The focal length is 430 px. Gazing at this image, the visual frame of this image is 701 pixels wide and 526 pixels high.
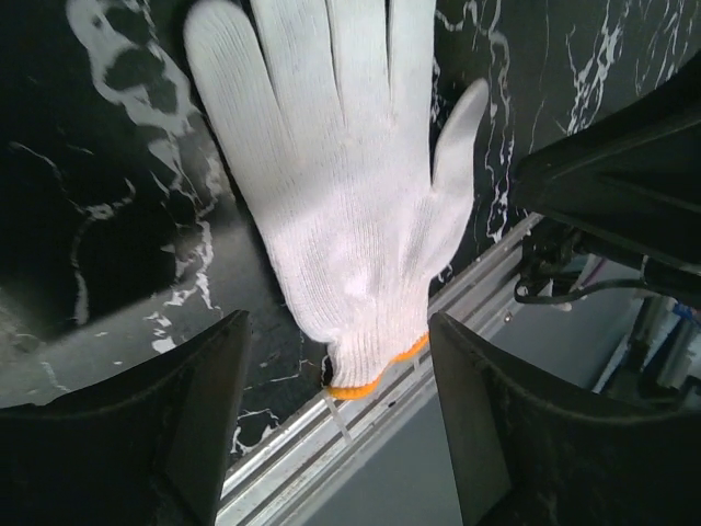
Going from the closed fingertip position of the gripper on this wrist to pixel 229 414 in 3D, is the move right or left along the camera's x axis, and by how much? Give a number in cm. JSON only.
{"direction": "left", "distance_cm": 3.1}

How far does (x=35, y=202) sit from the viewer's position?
120 mm

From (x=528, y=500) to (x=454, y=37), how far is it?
201 millimetres

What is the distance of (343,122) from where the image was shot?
17.3 centimetres

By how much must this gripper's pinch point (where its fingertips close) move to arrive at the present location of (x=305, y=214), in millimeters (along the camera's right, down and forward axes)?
(-14, -40, 28)

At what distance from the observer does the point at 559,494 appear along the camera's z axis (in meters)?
0.063

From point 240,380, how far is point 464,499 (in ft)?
0.233

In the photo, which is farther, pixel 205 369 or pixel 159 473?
pixel 205 369

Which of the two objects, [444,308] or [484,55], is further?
[444,308]

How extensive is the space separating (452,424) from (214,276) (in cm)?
10.3

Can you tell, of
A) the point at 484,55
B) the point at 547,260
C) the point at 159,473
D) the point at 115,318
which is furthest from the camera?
the point at 547,260

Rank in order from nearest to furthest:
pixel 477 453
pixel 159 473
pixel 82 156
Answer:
pixel 159 473, pixel 477 453, pixel 82 156

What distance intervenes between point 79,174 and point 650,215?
0.219 meters

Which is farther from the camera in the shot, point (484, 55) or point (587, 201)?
point (484, 55)

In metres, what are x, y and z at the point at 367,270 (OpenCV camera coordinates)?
(0.012, 0.002, 0.212)

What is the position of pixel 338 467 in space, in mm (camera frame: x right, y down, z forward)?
(-2, 135, 289)

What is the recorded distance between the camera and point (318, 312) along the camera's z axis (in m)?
0.197

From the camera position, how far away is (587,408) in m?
0.066

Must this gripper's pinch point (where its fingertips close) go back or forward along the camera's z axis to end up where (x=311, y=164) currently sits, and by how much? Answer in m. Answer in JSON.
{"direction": "forward", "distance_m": 0.021}

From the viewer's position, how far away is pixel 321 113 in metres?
0.165

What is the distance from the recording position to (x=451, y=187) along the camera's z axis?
23.2cm

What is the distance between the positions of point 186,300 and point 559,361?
51.7cm

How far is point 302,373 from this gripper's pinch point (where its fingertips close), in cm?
8.8

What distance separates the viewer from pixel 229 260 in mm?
170

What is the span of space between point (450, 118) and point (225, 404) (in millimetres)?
173

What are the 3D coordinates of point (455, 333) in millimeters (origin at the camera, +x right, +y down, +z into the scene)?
(31, 18, 118)

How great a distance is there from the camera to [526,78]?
257mm
